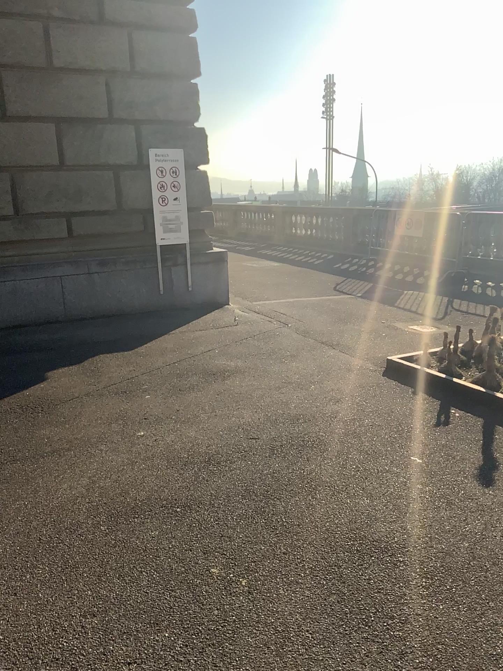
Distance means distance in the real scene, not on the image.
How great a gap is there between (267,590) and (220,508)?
0.63 m

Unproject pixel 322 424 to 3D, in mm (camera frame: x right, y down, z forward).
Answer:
(479, 643, 3715)

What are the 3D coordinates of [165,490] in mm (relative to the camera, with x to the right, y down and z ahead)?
(-441, 837, 2879)

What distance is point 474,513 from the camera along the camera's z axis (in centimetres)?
262

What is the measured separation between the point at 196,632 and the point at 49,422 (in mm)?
2165

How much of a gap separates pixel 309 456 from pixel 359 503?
22.1 inches

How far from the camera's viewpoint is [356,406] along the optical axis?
13.3 ft

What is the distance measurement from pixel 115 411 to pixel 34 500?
1134 millimetres

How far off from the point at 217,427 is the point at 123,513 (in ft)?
3.60

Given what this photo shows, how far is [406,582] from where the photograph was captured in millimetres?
2162

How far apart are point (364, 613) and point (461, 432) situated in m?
1.85

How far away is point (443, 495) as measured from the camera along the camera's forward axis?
9.19ft

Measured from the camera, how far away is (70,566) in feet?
7.51

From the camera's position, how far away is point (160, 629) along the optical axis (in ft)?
6.39

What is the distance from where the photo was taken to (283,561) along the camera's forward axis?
2305mm

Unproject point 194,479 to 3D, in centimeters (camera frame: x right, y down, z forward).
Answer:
(-30, 81, 299)

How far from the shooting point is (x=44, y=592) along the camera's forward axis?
7.02ft

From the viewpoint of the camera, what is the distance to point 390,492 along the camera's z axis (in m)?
2.82
